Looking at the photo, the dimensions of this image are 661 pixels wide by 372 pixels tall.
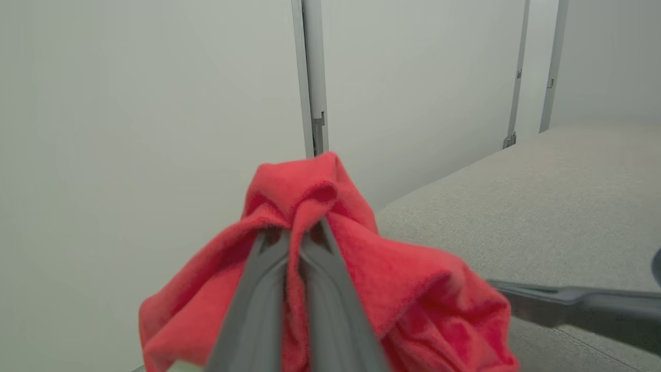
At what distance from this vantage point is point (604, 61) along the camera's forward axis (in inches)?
45.06

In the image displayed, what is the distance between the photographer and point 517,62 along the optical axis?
1.376 metres

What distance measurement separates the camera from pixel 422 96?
3.342 ft

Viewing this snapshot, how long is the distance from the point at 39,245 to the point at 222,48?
461 millimetres

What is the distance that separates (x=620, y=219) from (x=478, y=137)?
0.891 m

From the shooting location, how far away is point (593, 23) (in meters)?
1.136

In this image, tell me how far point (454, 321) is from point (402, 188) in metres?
1.015

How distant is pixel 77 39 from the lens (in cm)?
43.1

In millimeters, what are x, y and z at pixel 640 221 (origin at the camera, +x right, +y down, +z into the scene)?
(454, 53, 484)

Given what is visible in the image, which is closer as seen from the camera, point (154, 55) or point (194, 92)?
point (154, 55)

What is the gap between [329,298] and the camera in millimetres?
64

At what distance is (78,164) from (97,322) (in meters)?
0.305

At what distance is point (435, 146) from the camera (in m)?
1.151

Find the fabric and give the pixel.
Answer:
[426, 309]

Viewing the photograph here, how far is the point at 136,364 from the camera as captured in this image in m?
0.621

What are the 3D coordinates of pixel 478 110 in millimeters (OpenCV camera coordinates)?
(576, -294, 1276)

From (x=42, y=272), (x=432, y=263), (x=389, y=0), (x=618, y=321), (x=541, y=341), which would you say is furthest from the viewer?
(x=389, y=0)

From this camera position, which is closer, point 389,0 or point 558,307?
point 558,307
